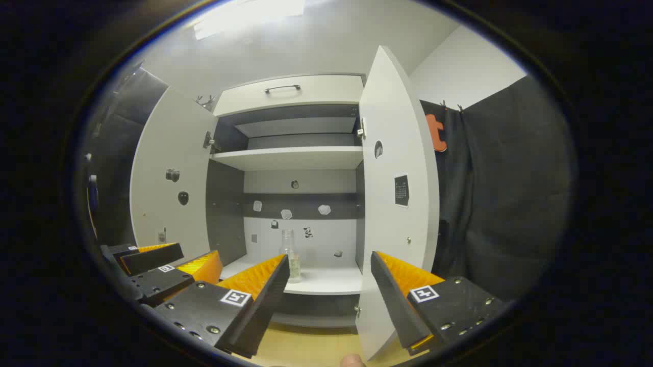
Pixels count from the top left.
(1) Quick one: depth of the surface at <297, 65>?
Solution: 1170 mm
(2) Find the distance between the surface at <281, 176> and the camera.
Solution: 703 mm
(3) Is the surface at <375, 113> set back farther from the camera than the surface at <302, 241>? (Y/N)
Solution: N
(4) Which one is more in the foreground, the surface at <354, 85> or the surface at <271, 183>?
Solution: The surface at <354, 85>
(5) Need depth of the surface at <297, 173> from the camera.
Solution: 704 mm
